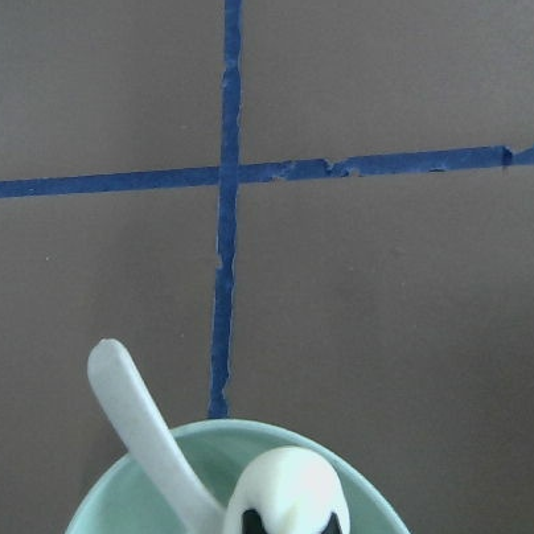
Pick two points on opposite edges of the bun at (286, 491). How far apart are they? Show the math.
True size: about 3.3 cm
Endpoints: (234, 491), (343, 491)
Apparent size = 343 - 234 = 109 px
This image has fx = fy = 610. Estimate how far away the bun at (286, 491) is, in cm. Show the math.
Distance = focal length * true size / apparent size = 610 * 3.3 / 109 = 18.5 cm
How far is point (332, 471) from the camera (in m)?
0.191
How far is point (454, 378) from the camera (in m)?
0.251
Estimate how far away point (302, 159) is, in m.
0.297
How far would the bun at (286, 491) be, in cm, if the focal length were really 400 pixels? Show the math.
Distance = focal length * true size / apparent size = 400 * 3.3 / 109 = 12.1 cm
